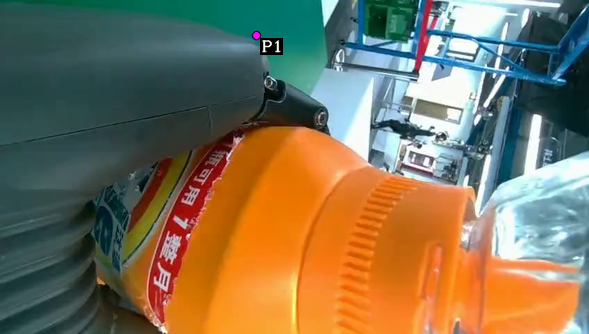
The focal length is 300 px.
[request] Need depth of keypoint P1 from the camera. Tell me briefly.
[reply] 505 millimetres.
